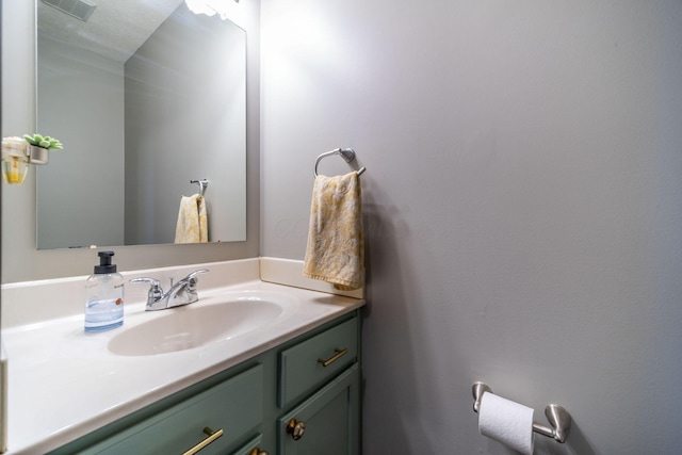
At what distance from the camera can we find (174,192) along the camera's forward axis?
107 cm

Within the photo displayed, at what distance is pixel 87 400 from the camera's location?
0.48 meters

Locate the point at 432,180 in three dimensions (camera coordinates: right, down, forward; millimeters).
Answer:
(276, -142, 919)

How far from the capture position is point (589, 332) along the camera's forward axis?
0.72m

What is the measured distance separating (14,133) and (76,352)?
566 mm

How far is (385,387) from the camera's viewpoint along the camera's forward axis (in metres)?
1.01

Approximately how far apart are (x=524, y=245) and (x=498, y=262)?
0.26 feet

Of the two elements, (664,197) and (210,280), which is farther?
(210,280)

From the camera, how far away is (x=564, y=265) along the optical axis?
74 cm

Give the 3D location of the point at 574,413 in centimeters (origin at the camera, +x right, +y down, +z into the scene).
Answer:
(57, 45, 74)

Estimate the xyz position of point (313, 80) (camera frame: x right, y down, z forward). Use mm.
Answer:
(-105, -566, 1169)

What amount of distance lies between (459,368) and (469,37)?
0.94 metres

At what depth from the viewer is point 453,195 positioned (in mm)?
884

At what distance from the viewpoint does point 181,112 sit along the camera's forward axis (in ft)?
3.60

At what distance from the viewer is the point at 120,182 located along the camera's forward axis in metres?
0.94

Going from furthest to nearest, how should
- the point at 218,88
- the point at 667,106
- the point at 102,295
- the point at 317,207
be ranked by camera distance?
the point at 218,88
the point at 317,207
the point at 102,295
the point at 667,106

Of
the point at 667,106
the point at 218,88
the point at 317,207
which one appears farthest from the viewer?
the point at 218,88

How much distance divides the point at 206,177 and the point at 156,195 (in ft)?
0.64

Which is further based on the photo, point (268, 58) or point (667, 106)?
point (268, 58)

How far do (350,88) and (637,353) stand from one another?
107 centimetres

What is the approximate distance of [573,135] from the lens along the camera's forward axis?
73 cm

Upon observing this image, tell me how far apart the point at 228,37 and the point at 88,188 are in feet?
2.64

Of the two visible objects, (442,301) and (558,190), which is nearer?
(558,190)
